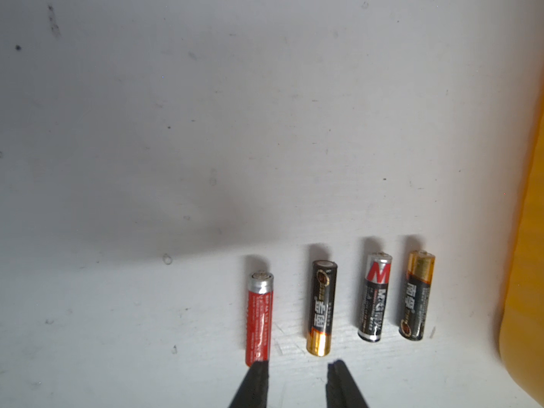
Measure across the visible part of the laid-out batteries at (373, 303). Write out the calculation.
Actual size ~ 4.9 cm
Edges: (368, 341), (380, 253)
Apparent size = sqrt((380 - 368)**2 + (341 - 253)**2) = 89 px
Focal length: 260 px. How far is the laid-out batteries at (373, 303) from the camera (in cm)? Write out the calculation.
Distance from the camera = focal length * actual size / apparent size = 260 * 4.9 / 89 = 14.3 cm
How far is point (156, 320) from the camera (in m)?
0.138
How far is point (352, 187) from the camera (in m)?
0.145
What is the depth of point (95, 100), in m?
0.119
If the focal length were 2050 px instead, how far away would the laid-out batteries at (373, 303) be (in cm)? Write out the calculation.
Distance from the camera = focal length * actual size / apparent size = 2050 * 4.9 / 89 = 112.9 cm
